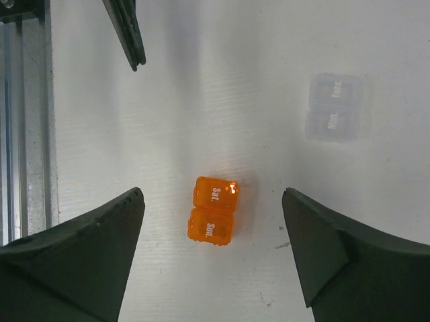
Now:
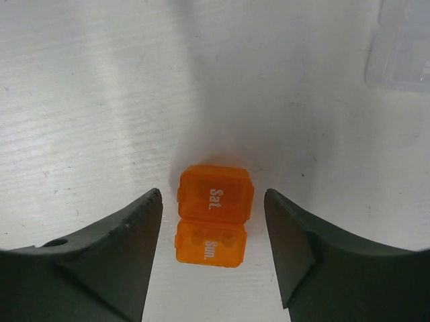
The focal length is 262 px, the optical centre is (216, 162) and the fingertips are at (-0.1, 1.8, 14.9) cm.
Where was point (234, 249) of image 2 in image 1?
[225, 230]
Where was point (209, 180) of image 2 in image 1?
[213, 182]
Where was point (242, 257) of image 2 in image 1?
[230, 237]
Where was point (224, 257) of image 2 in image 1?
[218, 236]
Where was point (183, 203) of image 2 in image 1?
[196, 196]
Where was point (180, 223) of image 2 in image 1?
[193, 210]
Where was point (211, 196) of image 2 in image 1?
[213, 192]
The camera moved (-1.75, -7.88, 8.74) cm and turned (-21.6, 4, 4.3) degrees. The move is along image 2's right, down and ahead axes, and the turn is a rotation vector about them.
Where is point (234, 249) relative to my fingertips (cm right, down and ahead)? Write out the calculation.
In image 1: (225, 230)
Lens distortion: small
With the camera's turn undone = (225, 230) rotated by (21.6, -4, -4.3) degrees = (208, 129)
Shift in y = 129 − 249 = -120 px
Pixels from centre = 129 − 162 = -33 px
Depth = (focal length × move down − pixels from centre × move ahead) / shift = (262 × (-7.88) − (-33) × 8.74) / (-120) = (-2064.56 − (-288.42)) / (-120) = -1776.14 / (-120) = 14.8 cm
Right of the camera = (x − centre x) × depth / focal length = (234 − 216) × 14.8 / 262 = 1.0 cm
Down from the camera = (y − centre y) × depth / focal length = (249 − 162) × 14.8 / 262 = 4.9 cm
Offset = (right, down, depth) − fingertips = (1.0, 4.9, 14.8) − (-0.1, 1.8, 14.9) = (1.1, 3.1, -0.1) cm
Would closing now pinch that exact spot? no
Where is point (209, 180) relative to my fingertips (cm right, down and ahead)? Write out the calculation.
In image 1: (213, 182)
Lens distortion: small
With the camera's turn undone = (213, 182) rotated by (21.6, -4, -4.3) degrees = (192, 82)
Shift in y = 82 − 180 = -98 px
Pixels from centre = 82 − 162 = -80 px
Depth = (focal length × move down − pixels from centre × move ahead) / shift = (262 × (-7.88) − (-80) × 8.74) / (-98) = (-2064.56 − (-699.2)) / (-98) = -1365.36 / (-98) = 13.9 cm
Right of the camera = (x − centre x) × depth / focal length = (209 − 216) × 13.9 / 262 = -0.4 cm
Down from the camera = (y − centre y) × depth / focal length = (180 − 162) × 13.9 / 262 = 1.0 cm
Offset = (right, down, depth) − fingertips = (-0.4, 1.0, 13.9) − (-0.1, 1.8, 14.9) = (-0.3, -0.8, -1.0) cm
Would closing now pinch that exact spot? maybe
